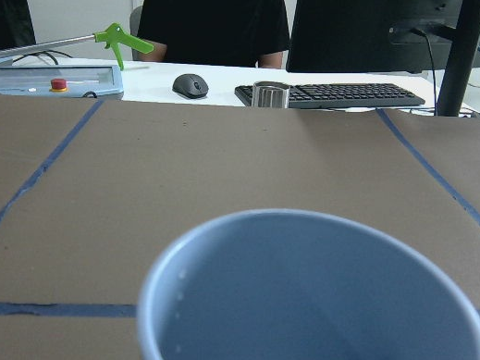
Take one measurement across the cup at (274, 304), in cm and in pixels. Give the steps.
Physical size ≈ 8.9 cm
Edge pixels: (139, 304), (471, 304)
Apparent size = 471 - 139 = 332 px
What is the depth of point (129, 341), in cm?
23.6
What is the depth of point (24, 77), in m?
0.939
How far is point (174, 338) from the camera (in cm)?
12.9
